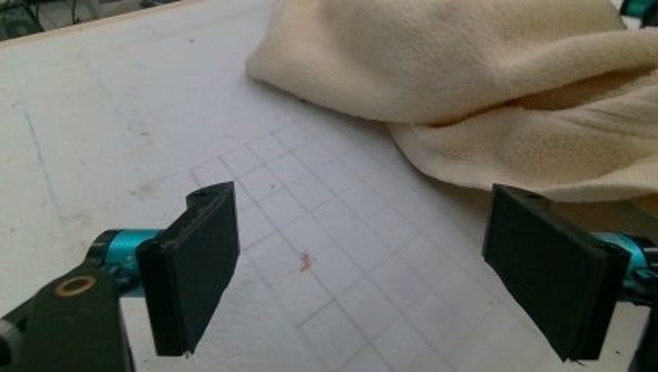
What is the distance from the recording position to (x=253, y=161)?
214 millimetres

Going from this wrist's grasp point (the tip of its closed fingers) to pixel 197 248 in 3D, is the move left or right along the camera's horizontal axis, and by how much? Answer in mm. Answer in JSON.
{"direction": "left", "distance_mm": 40}

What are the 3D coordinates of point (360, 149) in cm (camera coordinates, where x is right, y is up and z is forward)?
(2.1, 2.4, 22.2)

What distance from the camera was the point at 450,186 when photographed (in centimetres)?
20.1

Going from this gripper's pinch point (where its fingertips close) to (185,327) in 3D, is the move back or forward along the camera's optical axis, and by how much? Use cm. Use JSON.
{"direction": "back", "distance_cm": 4.3}

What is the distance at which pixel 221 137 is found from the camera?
230mm

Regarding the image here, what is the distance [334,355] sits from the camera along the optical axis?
13.7 cm

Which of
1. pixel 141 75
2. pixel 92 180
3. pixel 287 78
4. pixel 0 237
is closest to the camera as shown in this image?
pixel 0 237

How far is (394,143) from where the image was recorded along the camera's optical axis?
227 millimetres

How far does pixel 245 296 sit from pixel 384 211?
85 millimetres

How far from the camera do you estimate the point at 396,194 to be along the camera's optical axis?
0.644 feet

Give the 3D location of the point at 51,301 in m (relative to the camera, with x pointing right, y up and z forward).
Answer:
(-0.049, -0.020, 0.059)

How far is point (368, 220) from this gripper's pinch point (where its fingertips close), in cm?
7.2

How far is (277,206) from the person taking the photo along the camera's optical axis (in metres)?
0.19

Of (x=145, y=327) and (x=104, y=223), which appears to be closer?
(x=145, y=327)

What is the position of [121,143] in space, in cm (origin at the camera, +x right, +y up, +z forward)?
(-13.9, 2.9, 22.4)

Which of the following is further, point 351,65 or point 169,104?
point 169,104

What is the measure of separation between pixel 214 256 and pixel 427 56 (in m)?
0.16

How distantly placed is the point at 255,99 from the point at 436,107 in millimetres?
139

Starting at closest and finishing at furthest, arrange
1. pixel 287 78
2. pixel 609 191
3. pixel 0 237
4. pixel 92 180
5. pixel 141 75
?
pixel 609 191 → pixel 0 237 → pixel 92 180 → pixel 287 78 → pixel 141 75

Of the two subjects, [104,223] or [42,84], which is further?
[42,84]

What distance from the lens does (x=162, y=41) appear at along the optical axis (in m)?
0.33

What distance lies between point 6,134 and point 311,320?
24.8 cm

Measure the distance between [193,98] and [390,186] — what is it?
0.554 ft

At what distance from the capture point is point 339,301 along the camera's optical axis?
0.15 meters

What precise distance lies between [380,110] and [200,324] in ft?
0.56

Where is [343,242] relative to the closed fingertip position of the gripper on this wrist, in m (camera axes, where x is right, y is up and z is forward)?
(-0.002, -0.022, 0.061)
